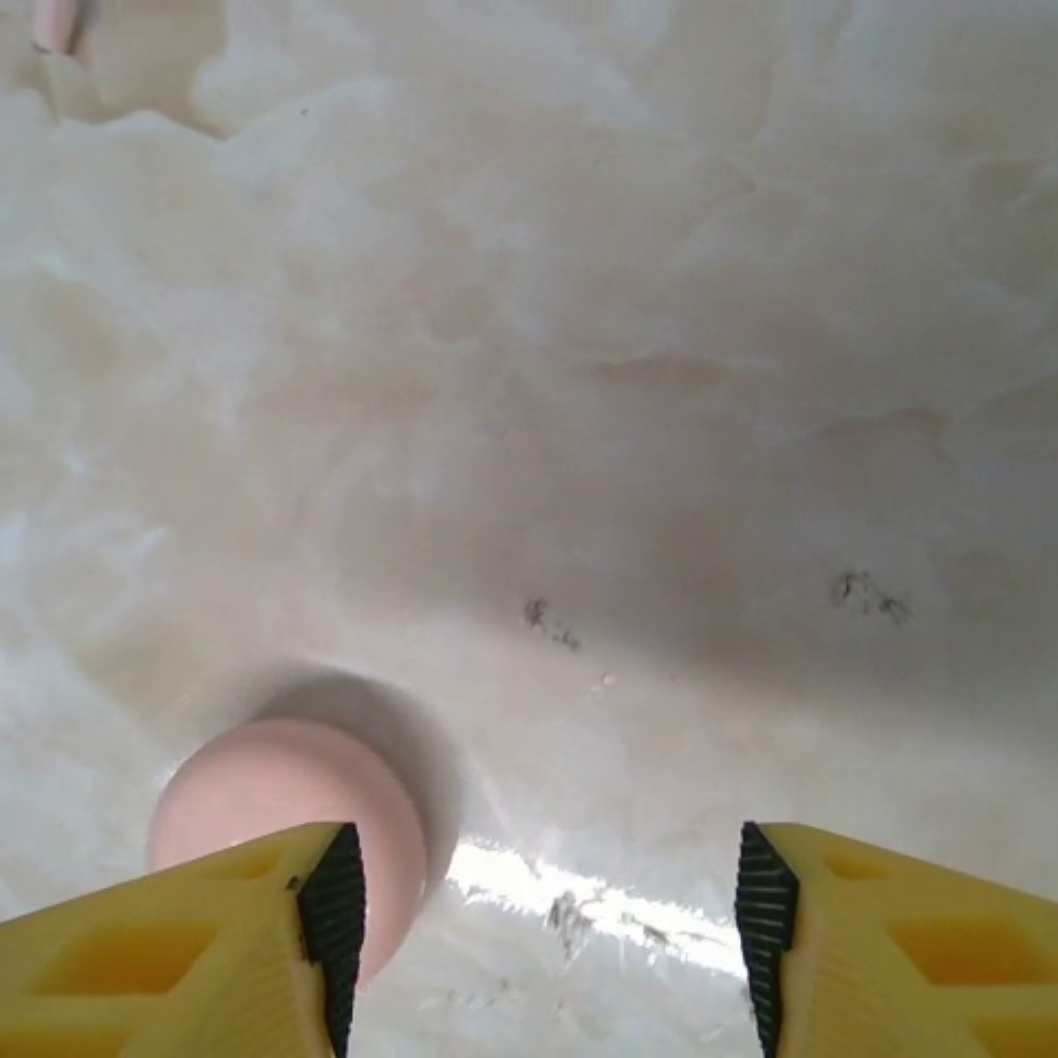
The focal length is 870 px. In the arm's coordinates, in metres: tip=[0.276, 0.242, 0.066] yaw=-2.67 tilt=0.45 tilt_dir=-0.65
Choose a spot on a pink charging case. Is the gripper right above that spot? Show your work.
Pink charging case: pixel (285, 801)
Where the gripper would land: (617, 724)
Offset right in the picture ≈ -0.056 m
Offset up in the picture ≈ -0.012 m
Picture right, in the arm's axes = (cos(yaw), sin(yaw)) = (cos(-2.67), sin(-2.67)) = (-0.891, -0.454)
Picture up, in the arm's axes = (-sin(yaw), cos(yaw)) = (0.454, -0.891)
Move = offset right × picture right + offset up × picture up = -0.056 × (-0.891, -0.454) + (-0.012) × (0.454, -0.891) = (0.044, 0.036) m
Target = tip + move = (0.276, 0.242) + (0.044, 0.036) = (0.320, 0.278) m
Length of the move = √(0.044² + 0.036²) = 0.057 m
Lined up (within 0.02 m)? 0.057 ≥ 0.02, so no
